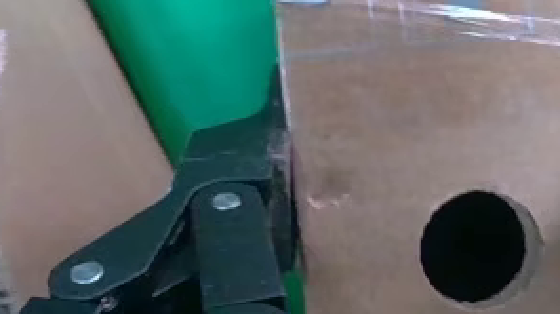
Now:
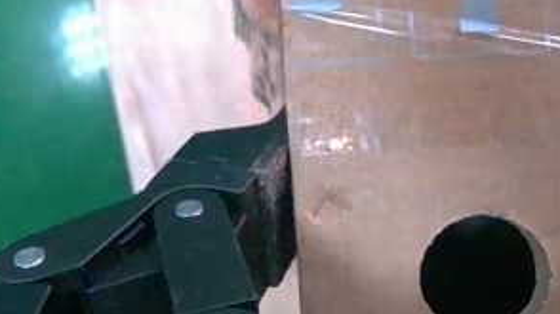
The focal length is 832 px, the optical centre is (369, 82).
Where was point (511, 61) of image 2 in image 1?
moved
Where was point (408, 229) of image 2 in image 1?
moved
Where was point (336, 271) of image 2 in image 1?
moved
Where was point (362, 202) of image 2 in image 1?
moved
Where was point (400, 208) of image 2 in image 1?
moved
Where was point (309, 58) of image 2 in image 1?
moved
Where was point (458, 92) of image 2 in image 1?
moved
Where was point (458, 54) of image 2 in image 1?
moved
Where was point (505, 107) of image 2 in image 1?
moved
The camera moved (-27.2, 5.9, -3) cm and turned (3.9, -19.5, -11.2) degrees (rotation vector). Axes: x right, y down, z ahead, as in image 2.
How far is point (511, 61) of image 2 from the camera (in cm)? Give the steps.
Same point in image 1: it moved, so can't triangulate
Estimated depth ≈ 13.7 cm
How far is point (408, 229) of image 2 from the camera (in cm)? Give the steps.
Same point in image 1: it moved, so can't triangulate
Estimated depth ≈ 13.6 cm
